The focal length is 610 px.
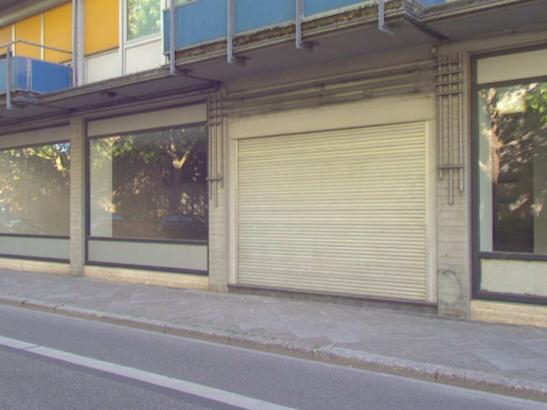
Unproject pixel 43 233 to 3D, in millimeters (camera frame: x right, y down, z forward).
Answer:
(-6409, 757, 16339)

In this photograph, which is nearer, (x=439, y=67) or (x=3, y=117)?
(x=439, y=67)

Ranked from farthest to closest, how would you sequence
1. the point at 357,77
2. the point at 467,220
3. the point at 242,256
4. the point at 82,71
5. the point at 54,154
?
the point at 54,154 → the point at 82,71 → the point at 242,256 → the point at 357,77 → the point at 467,220

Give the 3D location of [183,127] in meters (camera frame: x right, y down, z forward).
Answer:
(-1.66, -1.38, 11.00)

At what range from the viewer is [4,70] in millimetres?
11936

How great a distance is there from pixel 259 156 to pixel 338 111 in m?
1.60

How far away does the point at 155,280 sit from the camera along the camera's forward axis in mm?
11472

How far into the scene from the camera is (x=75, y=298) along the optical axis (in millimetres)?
10126

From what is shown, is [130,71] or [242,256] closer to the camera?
[242,256]

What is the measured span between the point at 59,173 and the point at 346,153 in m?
10.4

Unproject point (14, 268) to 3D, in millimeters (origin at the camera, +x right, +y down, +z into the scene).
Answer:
(-6321, 1514, 14223)

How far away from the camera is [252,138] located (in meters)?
10.2

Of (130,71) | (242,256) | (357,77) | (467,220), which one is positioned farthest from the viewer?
(130,71)

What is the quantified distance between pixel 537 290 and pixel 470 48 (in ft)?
10.0

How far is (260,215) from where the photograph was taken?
10114 mm

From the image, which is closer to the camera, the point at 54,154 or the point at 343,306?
the point at 343,306

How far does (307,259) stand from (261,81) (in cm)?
289

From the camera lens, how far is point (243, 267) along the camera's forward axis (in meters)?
10.3

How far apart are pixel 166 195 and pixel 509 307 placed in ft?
46.4

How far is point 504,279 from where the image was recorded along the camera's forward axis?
316 inches

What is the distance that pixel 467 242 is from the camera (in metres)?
8.19

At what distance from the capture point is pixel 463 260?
8.17 meters

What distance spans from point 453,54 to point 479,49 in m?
0.32
